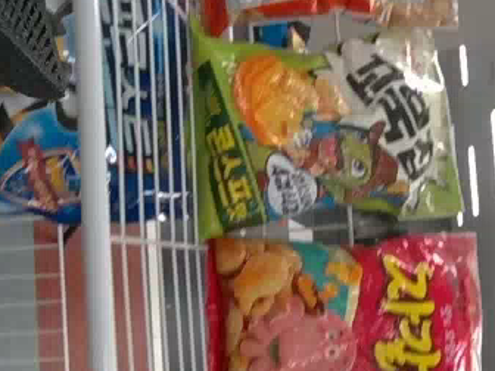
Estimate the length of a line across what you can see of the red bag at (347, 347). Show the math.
True size ≈ 20.7 cm
Edges: (209, 347), (479, 347)
Size in pixels = 479 − 209 = 270 px
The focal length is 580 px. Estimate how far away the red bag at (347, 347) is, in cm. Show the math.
Distance = focal length × true size ÷ size in pixels = 580 × 20.7 ÷ 270 = 44.5 cm
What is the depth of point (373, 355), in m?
0.414
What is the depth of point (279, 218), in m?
0.421
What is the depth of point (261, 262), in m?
0.415
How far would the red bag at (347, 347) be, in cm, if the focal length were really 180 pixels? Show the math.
Distance = focal length × true size ÷ size in pixels = 180 × 20.7 ÷ 270 = 13.8 cm
